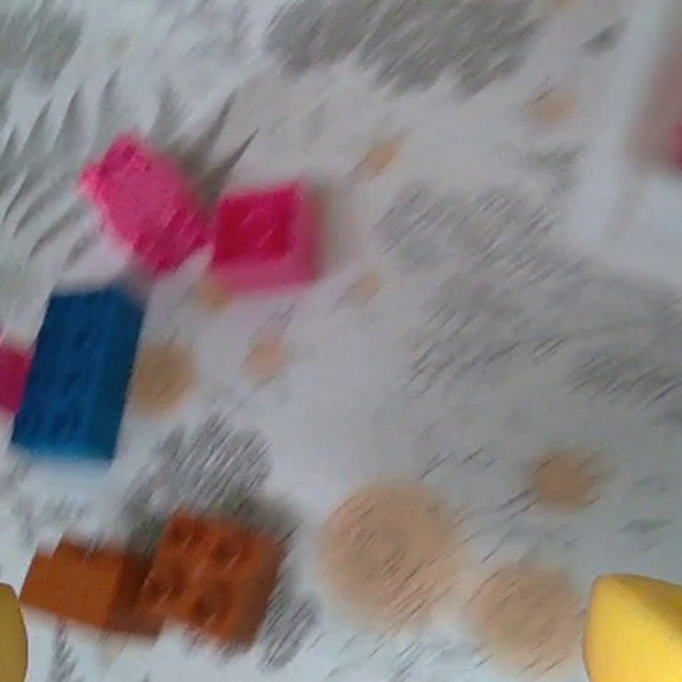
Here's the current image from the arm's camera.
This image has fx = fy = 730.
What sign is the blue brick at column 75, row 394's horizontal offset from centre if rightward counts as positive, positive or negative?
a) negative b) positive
a) negative
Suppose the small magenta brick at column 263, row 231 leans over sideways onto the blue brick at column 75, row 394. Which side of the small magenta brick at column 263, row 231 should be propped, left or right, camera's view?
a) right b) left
b) left
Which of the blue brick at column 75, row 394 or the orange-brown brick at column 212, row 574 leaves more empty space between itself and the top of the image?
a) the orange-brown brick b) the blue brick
a) the orange-brown brick
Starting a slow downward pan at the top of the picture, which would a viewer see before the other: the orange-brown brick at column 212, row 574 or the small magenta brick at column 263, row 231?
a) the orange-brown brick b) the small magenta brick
b) the small magenta brick
